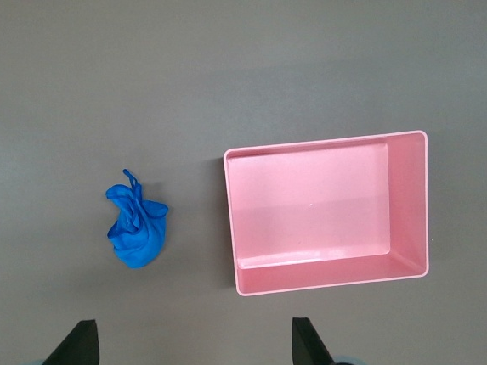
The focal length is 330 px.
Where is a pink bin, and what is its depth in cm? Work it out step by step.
Pixel: (329, 212)
Edges: (231, 223), (427, 203)
Apparent span = √((427 − 231)² + (223 − 203)²) = 197 px
Real span ≈ 33.7 cm
Depth = focal length × real span / apparent span = 330 × 33.7 / 197 = 56.5 cm
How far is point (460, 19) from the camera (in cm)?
57.5
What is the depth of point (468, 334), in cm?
66.8
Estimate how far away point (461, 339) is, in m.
0.669
